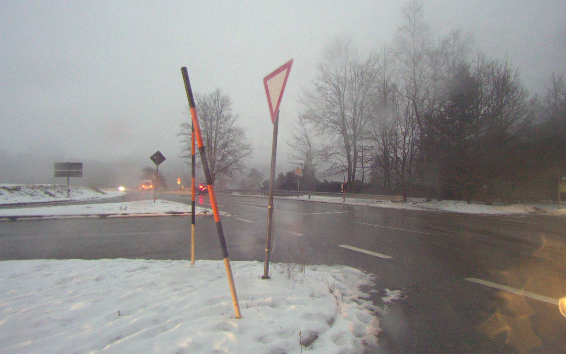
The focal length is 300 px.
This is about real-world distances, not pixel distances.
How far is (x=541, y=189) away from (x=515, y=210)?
46.8ft

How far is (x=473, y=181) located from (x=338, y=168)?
11.6 meters

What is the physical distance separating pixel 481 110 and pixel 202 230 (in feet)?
76.2

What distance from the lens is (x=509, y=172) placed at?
939 inches

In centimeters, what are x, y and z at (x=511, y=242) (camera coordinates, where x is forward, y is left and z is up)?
(773, -581, -160)

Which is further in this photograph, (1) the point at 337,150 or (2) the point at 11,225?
(1) the point at 337,150

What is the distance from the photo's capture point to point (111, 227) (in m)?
8.36

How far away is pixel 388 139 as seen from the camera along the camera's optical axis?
2379 centimetres

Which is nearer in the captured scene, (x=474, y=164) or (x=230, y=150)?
(x=474, y=164)

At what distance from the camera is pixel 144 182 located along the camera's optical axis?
71.7 metres

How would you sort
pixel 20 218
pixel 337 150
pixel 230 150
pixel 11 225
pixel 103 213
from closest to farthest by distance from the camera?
pixel 11 225, pixel 20 218, pixel 103 213, pixel 337 150, pixel 230 150

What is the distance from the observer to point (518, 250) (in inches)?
274

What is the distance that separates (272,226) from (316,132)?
27.3 meters

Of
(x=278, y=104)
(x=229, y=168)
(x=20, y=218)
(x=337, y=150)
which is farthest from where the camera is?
(x=229, y=168)

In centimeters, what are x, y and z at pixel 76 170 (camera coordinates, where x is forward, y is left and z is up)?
(2828, 1941, 63)

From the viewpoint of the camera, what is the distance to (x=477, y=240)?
8.35 metres

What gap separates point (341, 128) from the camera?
3241cm

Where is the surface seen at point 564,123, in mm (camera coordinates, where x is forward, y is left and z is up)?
(26622, -24472, 4487)

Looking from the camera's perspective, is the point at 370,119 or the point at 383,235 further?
the point at 370,119

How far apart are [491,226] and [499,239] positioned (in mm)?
3004

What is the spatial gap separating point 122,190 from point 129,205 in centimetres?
3934

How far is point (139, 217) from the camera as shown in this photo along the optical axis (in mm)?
11480

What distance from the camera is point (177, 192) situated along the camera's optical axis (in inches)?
2469
